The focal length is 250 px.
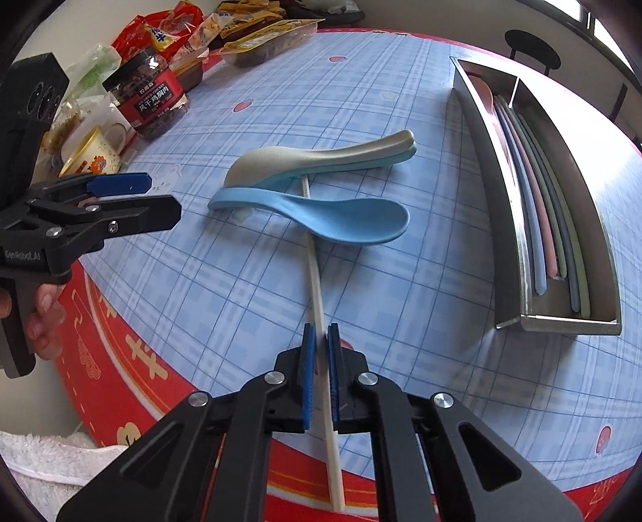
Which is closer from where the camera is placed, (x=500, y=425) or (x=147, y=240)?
(x=500, y=425)

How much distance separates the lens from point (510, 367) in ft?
0.336

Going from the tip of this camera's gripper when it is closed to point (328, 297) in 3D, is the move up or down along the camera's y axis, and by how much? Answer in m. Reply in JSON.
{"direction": "up", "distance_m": 0.019}

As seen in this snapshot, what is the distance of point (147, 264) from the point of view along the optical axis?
0.181 meters

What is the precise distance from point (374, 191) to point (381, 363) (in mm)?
111

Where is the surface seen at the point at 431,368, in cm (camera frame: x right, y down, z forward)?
(6.0, 5.4, 11.5)

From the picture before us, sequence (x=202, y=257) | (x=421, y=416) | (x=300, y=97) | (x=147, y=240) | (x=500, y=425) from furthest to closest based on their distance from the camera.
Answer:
(x=300, y=97) → (x=147, y=240) → (x=202, y=257) → (x=500, y=425) → (x=421, y=416)

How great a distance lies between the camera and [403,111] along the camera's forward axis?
0.634 ft

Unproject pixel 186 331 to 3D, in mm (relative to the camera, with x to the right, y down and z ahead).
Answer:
(-92, 45, 150)

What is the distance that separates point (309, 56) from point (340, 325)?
1.324ft

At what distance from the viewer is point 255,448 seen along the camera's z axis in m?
0.050

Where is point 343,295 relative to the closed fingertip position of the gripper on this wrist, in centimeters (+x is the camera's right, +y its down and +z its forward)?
(1.3, -2.1, 1.1)

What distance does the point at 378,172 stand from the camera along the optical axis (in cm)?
16.8

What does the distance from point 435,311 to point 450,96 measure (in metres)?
0.238

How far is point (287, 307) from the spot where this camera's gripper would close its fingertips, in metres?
0.027

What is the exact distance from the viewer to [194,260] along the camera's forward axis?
17.1cm

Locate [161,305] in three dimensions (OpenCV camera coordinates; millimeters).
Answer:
(-123, 30, 163)

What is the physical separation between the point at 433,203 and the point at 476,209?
0.106ft

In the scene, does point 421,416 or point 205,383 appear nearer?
point 421,416

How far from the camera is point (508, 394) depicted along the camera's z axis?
0.096 m

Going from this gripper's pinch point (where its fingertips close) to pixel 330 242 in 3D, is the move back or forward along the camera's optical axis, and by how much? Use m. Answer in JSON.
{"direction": "forward", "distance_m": 0.025}

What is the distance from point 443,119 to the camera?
7.14 inches

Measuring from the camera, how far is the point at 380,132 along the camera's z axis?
0.606 ft

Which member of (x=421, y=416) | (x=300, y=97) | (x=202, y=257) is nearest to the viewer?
(x=421, y=416)

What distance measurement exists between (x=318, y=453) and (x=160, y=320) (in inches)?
5.71

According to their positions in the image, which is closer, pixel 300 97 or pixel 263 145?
pixel 263 145

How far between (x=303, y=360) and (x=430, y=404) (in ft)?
0.167
